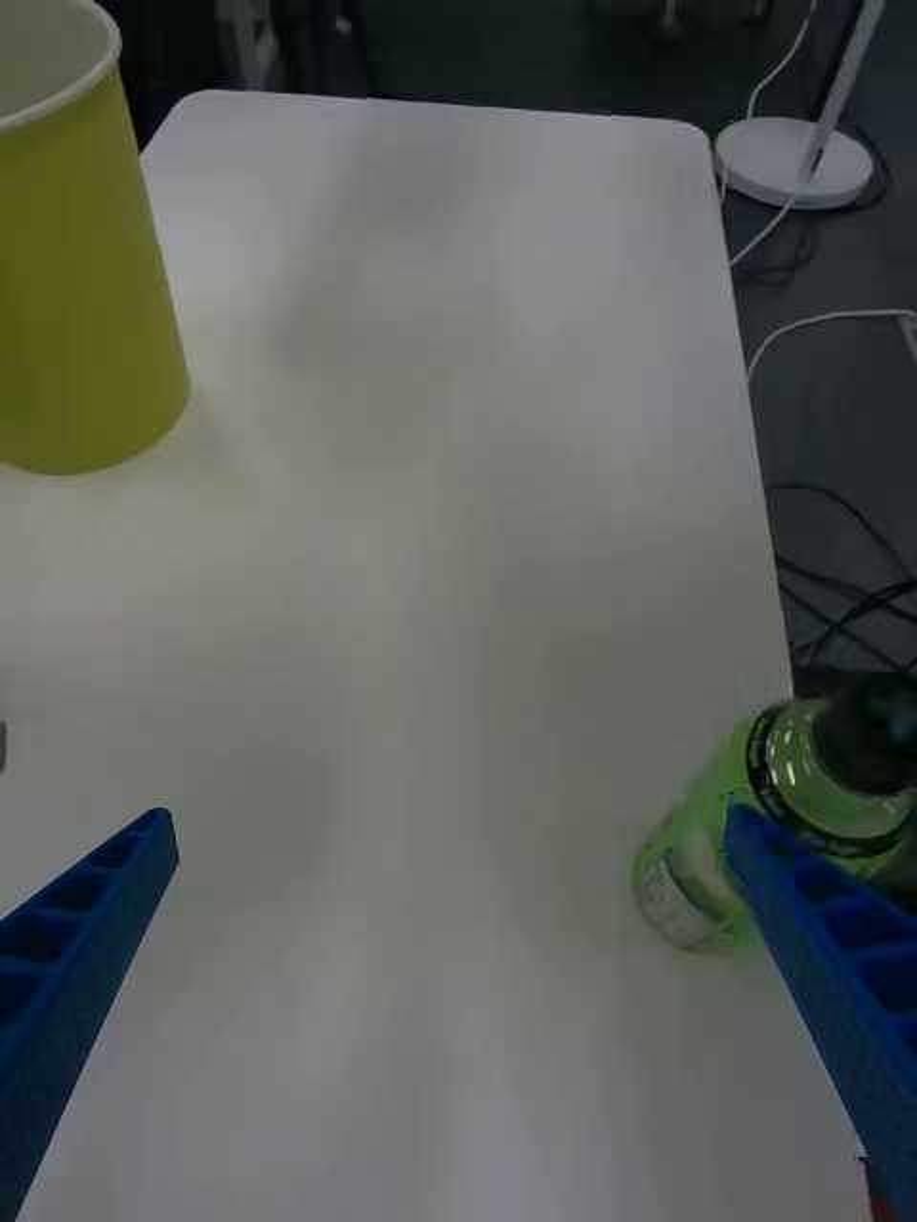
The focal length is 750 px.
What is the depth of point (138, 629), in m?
0.464
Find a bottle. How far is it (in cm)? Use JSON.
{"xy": [849, 778], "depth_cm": 21.7}
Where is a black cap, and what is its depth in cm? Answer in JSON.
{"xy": [874, 732], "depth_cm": 20.8}
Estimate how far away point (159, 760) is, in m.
0.417
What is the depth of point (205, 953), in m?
0.364
